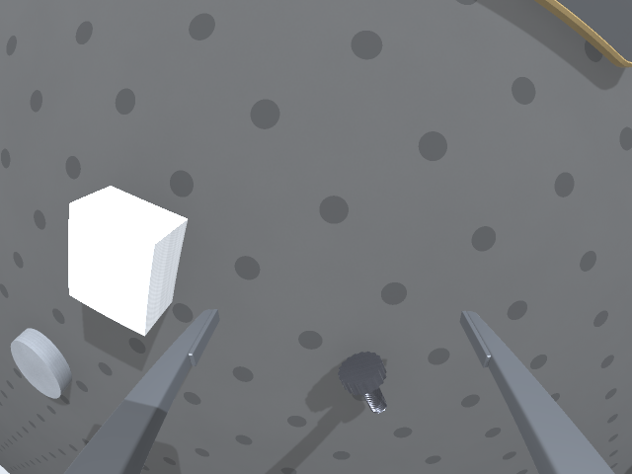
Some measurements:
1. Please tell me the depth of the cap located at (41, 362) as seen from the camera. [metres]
The distance between the lens and the cap located at (41, 362) is 0.150 metres.
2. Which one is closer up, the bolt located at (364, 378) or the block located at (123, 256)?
From the camera's viewpoint, the closer of the bolt located at (364, 378) and the block located at (123, 256) is the block.
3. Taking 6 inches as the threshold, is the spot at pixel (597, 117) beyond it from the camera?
nope
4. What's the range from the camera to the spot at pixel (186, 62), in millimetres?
Relative to the camera, the spot at pixel (186, 62) sits at a depth of 103 millimetres.
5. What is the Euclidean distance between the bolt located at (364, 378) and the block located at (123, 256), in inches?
From the bolt located at (364, 378) to the block located at (123, 256) it is 3.9 inches.
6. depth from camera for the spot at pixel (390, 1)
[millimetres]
Along the camera's viewing axis, the spot at pixel (390, 1) is 90 millimetres out.
